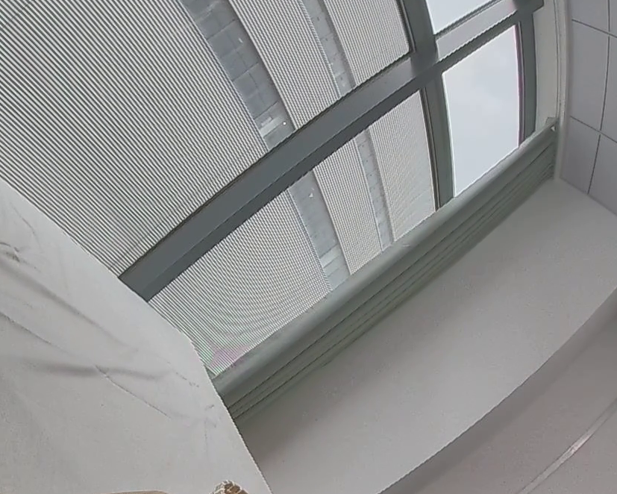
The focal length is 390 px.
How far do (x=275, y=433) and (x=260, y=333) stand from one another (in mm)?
608

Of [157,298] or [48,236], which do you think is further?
[157,298]

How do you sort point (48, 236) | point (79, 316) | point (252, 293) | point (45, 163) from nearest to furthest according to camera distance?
point (79, 316) → point (48, 236) → point (45, 163) → point (252, 293)

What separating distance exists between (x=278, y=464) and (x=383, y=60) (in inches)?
79.38

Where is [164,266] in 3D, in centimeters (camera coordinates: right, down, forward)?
(-54.2, 6.0, 144.0)

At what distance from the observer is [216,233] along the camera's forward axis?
59.04 inches

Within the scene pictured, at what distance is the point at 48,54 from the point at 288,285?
4.453 feet

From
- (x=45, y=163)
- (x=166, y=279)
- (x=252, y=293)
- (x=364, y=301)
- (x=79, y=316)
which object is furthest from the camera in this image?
(x=364, y=301)

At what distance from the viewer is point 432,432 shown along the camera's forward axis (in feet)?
6.210

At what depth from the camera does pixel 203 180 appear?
1502mm

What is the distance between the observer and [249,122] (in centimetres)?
151.7

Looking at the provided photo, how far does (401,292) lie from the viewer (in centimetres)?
228.5

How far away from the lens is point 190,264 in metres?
1.488

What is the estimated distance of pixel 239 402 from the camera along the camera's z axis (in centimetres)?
195.6

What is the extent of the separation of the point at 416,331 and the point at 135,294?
5.192 feet

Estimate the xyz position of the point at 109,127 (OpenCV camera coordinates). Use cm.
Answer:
(-60.2, -42.3, 117.1)

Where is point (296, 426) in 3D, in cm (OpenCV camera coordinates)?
(-2.3, 96.8, 203.3)

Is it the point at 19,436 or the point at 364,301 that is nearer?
the point at 19,436

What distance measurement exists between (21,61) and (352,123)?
1.186 meters

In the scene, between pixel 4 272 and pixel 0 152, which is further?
pixel 0 152

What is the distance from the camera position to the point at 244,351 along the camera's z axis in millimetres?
1934

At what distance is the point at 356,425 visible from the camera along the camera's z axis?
6.502 feet

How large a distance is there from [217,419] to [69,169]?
3.155ft
